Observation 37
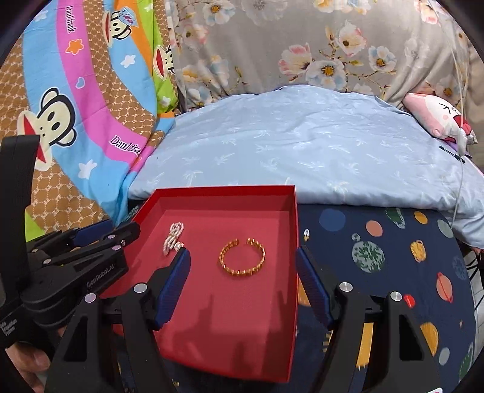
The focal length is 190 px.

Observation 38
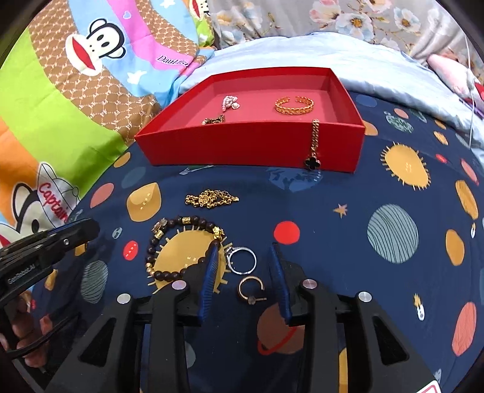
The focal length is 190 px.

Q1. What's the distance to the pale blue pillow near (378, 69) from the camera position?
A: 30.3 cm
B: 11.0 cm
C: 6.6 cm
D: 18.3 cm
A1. A

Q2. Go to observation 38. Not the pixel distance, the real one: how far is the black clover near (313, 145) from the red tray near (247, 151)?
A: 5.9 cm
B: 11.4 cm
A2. A

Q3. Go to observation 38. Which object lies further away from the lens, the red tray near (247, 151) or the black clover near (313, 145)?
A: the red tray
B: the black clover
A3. A

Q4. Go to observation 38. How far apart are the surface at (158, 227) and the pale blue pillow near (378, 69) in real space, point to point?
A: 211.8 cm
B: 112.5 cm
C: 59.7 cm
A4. C

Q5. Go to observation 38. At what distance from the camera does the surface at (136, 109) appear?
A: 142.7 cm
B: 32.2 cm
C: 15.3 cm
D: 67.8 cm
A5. B

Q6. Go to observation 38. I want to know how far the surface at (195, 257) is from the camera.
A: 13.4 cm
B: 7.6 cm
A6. A

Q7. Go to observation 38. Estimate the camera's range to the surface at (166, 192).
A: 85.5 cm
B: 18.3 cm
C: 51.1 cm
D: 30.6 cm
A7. B

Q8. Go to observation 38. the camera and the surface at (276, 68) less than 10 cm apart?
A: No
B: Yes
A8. A

